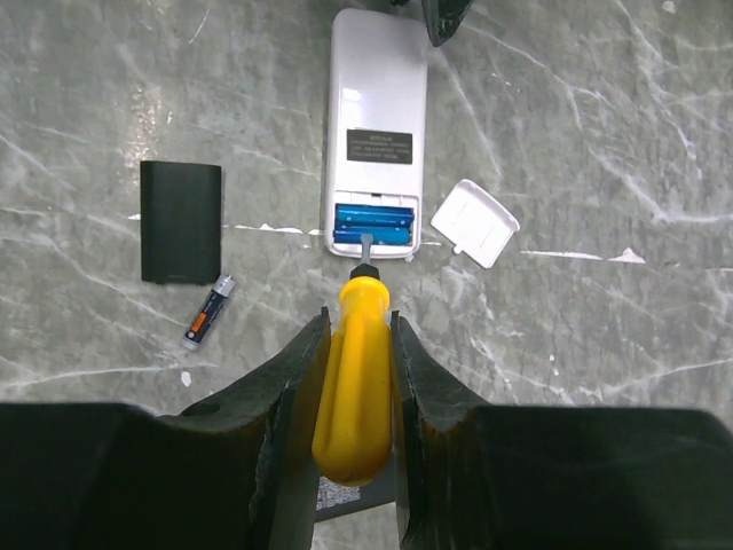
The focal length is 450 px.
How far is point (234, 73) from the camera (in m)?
0.243
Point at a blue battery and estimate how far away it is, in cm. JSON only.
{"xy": [360, 214], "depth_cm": 24.7}
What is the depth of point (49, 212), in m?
0.224
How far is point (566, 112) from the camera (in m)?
0.294
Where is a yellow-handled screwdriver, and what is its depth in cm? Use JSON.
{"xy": [352, 438], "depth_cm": 10.3}
